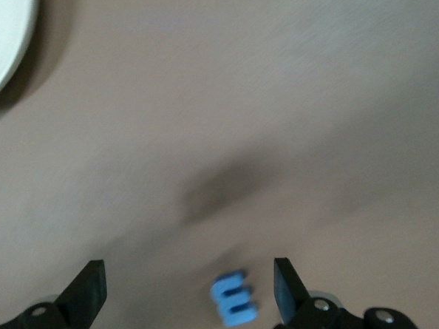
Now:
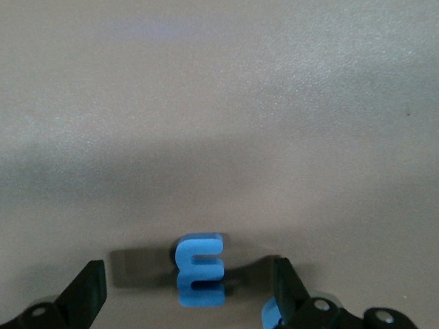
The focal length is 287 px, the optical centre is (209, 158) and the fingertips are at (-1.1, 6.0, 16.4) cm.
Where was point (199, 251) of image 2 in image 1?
[228, 285]
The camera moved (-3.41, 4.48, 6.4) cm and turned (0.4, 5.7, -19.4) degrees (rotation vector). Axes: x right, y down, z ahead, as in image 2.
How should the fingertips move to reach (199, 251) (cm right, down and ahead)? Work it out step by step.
In image 1: (228, 285)
Lens distortion: small
Without the rotation = (228, 285) rotated by (-0.4, -5.7, 19.4) degrees = (156, 282)
Parallax in x = 156 - 199 = -43 px
Pixels from centre = 156 - 209 = -53 px
Depth = (focal length * move right - pixels from centre * move ahead) / parallax = (287 * (-3.41) - (-53) * 6.4) / (-43) = (-978.67 - (-339.2)) / (-43) = -639.47 / (-43) = 14.9 cm
Right of the camera = (x - centre x) * depth / focal length = (199 - 209) * 14.9 / 287 = -0.5 cm
Down from the camera = (y - centre y) * depth / focal length = (251 - 158) * 14.9 / 287 = 4.8 cm
Offset = (right, down, depth) - fingertips = (-0.5, 4.8, 14.9) - (-1.1, 6.0, 16.4) = (0.6, -1.2, -1.5) cm
If I closed now, would that point be between the fingertips? maybe
